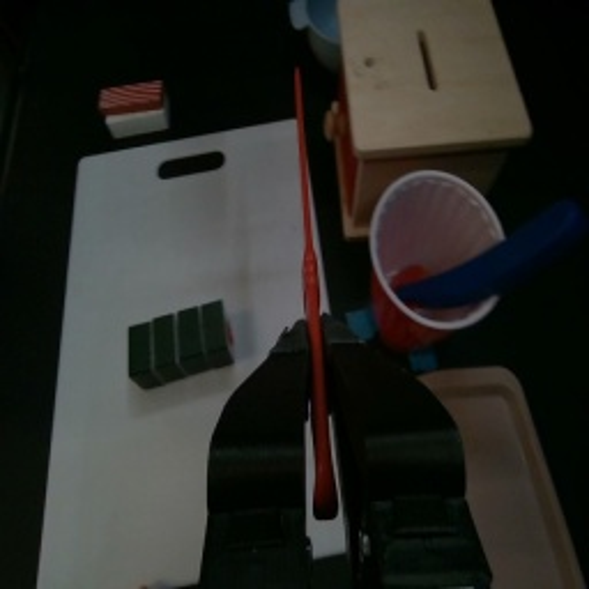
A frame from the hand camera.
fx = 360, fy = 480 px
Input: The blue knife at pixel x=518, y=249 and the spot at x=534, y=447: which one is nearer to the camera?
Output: blue knife at pixel x=518, y=249
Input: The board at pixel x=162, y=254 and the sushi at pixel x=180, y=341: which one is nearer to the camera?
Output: sushi
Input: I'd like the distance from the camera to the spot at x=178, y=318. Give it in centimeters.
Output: 32.5
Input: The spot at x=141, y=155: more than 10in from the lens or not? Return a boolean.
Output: true
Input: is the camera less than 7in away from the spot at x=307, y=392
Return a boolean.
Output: true
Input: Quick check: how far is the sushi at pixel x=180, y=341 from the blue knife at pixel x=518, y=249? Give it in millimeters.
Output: 267
